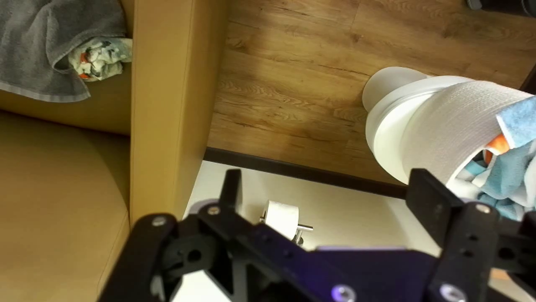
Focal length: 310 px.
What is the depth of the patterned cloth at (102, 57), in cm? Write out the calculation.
Real size ≈ 9.5 cm
Opposite edges: (95, 37), (109, 77)
Size in the image = √((109 − 95)² + (77 − 37)²) = 42 px
Depth = focal length × real size / size in the image = 310 × 9.5 / 42 = 70.1 cm
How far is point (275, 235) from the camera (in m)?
0.094
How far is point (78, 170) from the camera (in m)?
0.823
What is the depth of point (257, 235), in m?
0.093
